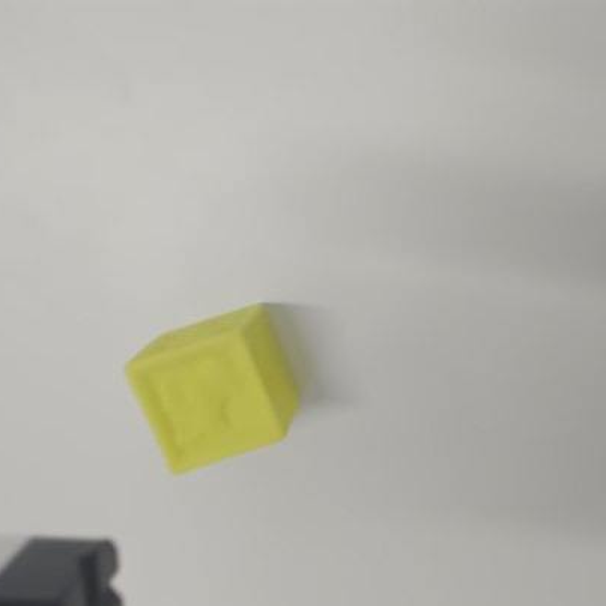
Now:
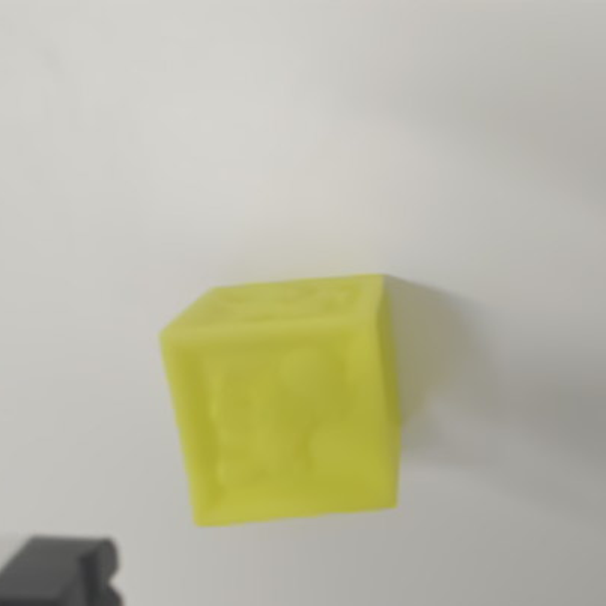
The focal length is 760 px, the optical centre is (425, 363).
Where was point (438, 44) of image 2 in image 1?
[257, 158]
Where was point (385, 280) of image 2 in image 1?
[263, 306]
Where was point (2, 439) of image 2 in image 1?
[56, 457]
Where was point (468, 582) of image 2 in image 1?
[372, 488]
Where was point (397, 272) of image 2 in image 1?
[271, 300]
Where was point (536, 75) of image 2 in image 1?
[321, 163]
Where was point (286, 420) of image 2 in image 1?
[208, 401]
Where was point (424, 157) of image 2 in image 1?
[268, 226]
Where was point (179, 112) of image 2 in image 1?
[115, 233]
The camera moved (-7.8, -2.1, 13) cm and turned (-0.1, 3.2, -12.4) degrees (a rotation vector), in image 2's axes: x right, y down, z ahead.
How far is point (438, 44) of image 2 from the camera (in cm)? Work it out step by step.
In image 1: (257, 158)
Lens distortion: small
With the camera's turn undone = (257, 158) rotated by (0.1, -3.2, 12.4) degrees = (261, 118)
Disparity in x = 261 - 438 = -177 px
Pixels from centre = 261 - 425 = -164 px
Depth = (focal length · move right - pixels from centre · move ahead) / disparity = (760 · (-7.8) - (-164) · 13) / (-177) = (-5928 - (-2132)) / (-177) = -3796 / (-177) = 21.4 cm
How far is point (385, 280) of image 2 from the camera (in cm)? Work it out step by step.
In image 1: (263, 306)
Lens distortion: small
With the camera's turn undone = (263, 306) rotated by (0.1, -3.2, 12.4) degrees = (235, 265)
Disparity in x = 235 - 385 = -150 px
Pixels from centre = 235 - 425 = -190 px
Depth = (focal length · move right - pixels from centre · move ahead) / disparity = (760 · (-7.8) - (-190) · 13) / (-150) = (-5928 - (-2470)) / (-150) = -3458 / (-150) = 23.1 cm
